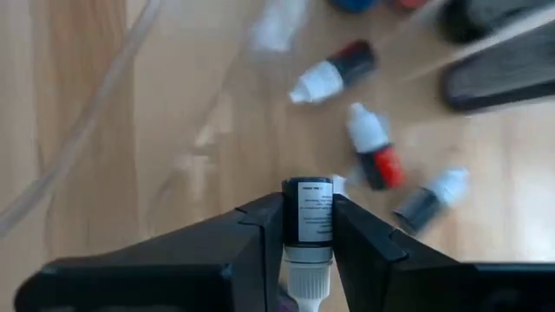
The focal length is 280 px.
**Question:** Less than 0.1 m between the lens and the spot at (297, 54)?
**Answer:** no

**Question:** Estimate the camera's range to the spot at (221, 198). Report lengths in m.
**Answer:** 0.150 m

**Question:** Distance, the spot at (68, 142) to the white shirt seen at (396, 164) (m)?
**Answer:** This photo doesn't show any white shirt.

